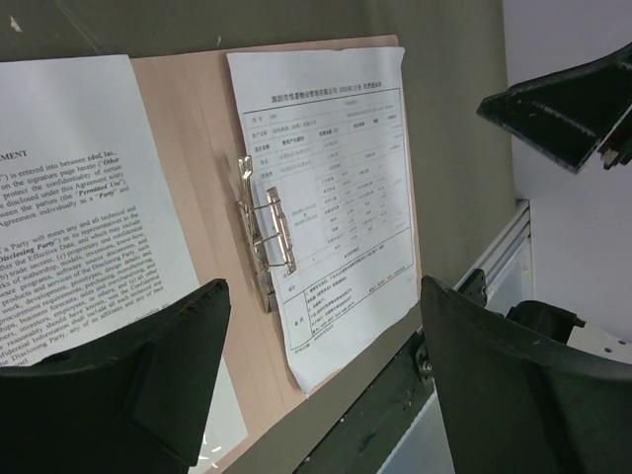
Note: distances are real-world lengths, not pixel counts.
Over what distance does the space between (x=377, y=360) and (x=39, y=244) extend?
35.1cm

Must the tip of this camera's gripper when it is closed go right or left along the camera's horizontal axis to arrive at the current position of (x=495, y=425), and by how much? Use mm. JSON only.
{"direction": "right", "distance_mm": 37}

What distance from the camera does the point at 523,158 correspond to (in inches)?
26.15

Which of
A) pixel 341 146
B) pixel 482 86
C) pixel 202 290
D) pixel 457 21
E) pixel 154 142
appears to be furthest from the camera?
pixel 482 86

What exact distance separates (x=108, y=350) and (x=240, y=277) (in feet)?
0.716

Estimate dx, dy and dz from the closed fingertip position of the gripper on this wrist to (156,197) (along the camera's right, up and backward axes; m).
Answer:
(-0.106, 0.045, -0.096)

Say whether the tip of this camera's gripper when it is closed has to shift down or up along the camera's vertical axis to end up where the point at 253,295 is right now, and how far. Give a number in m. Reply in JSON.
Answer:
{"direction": "down", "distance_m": 0.027}

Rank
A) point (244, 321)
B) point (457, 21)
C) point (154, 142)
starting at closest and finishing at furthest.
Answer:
point (154, 142) → point (244, 321) → point (457, 21)

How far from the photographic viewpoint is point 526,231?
28.42 inches

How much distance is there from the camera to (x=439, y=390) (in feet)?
0.403

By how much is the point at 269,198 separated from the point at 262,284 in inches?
2.70

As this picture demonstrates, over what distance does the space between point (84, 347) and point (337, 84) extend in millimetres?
307

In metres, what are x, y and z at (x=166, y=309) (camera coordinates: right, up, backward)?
(-0.044, -0.020, -0.109)

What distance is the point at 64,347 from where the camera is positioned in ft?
0.725

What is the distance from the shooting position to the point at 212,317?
12.7 centimetres

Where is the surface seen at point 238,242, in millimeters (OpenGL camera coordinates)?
(-62, -4, -292)

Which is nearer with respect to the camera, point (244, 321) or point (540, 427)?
point (540, 427)

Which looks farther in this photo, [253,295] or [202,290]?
[253,295]

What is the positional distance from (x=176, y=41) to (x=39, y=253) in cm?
14.9

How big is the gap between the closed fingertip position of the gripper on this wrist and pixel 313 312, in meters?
0.214

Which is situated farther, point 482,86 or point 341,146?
point 482,86

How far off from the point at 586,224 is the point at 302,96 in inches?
23.70

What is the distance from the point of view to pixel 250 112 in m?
0.282

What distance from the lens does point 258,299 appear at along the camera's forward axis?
313 mm

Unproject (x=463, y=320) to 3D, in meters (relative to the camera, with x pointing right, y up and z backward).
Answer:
(0.037, -0.022, -0.101)

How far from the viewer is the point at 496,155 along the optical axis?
594mm

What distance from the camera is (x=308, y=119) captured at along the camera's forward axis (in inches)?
12.68
